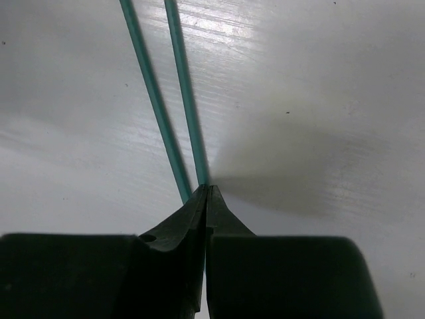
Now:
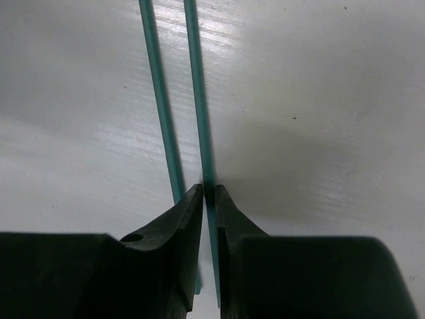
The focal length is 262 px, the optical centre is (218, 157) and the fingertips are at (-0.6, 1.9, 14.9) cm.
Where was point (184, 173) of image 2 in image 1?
[187, 168]
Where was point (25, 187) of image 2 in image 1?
[38, 179]
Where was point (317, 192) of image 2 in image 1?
[313, 186]
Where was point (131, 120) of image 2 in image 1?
[133, 116]
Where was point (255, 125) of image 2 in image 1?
[250, 120]
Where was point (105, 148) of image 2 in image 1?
[109, 143]
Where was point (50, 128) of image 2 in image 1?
[58, 124]
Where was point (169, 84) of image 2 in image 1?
[165, 81]
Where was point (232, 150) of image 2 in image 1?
[228, 145]
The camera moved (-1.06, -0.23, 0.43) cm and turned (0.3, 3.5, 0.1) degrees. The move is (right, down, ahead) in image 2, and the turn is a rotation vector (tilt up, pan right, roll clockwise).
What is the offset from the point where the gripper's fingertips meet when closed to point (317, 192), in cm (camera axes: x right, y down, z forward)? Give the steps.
Same point in image 1: (313, 186)
Lens distortion: small
Without the rotation = (313, 186) rotated by (-0.3, -3.5, -0.1) degrees = (295, 187)
Shift in x = 295 − 317 = -22 px
Pixels from centre = 295 − 218 = 77 px
Depth = (focal length × move right − pixels from centre × move ahead) ÷ shift = (262 × (-1.06) − 77 × 0.43) ÷ (-22) = (-277.72 − 33.11) ÷ (-22) = -310.83 ÷ (-22) = 14.1 cm
Right of the camera = (x − centre x) × depth ÷ focal length = (317 − 218) × 14.1 ÷ 262 = 5.3 cm
Down from the camera = (y − centre y) × depth ÷ focal length = (192 − 157) × 14.1 ÷ 262 = 1.9 cm
Offset = (right, down, depth) − fingertips = (5.3, 1.9, 14.1) − (-0.6, 1.9, 14.9) = (5.9, 0.0, -0.8) cm
Between the fingers? no
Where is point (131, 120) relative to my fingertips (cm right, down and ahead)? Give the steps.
Same point in image 1: (133, 116)
Lens distortion: small
Without the rotation = (133, 116) rotated by (-0.3, -3.5, -0.1) degrees = (115, 117)
Shift in x = 115 − 131 = -16 px
Pixels from centre = 115 − 218 = -103 px
Depth = (focal length × move right − pixels from centre × move ahead) ÷ shift = (262 × (-1.06) − (-103) × 0.43) ÷ (-16) = (-277.72 − (-44.29)) ÷ (-16) = -233.43 ÷ (-16) = 14.6 cm
Right of the camera = (x − centre x) × depth ÷ focal length = (131 − 218) × 14.6 ÷ 262 = -4.8 cm
Down from the camera = (y − centre y) × depth ÷ focal length = (120 − 157) × 14.6 ÷ 262 = -2.1 cm
Offset = (right, down, depth) − fingertips = (-4.8, -2.1, 14.6) − (-0.6, 1.9, 14.9) = (-4.2, -4.0, -0.3) cm
Between the fingers? no
